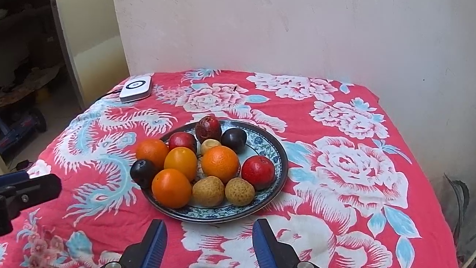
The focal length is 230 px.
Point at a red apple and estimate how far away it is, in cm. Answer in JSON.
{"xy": [258, 169], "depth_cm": 18.3}
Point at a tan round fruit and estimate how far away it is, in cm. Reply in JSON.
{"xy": [209, 190], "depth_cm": 18.0}
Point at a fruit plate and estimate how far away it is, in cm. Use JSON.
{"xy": [262, 142], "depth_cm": 24.5}
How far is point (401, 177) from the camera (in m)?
0.19
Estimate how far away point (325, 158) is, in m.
0.23
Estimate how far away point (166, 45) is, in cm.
43.9
